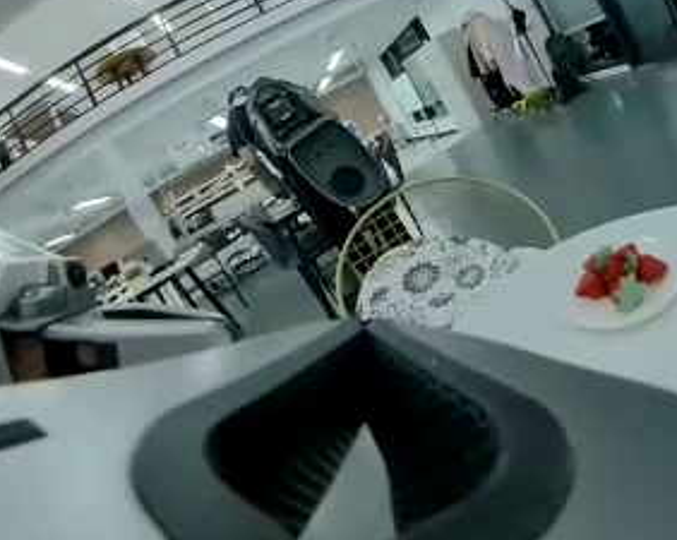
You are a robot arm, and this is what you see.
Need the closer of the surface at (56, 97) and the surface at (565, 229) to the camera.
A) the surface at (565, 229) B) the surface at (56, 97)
A)
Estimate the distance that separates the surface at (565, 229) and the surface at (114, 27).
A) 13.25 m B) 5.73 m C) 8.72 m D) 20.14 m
B)
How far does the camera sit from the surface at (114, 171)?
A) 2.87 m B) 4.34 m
B)
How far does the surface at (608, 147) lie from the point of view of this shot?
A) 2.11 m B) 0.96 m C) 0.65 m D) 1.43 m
A)
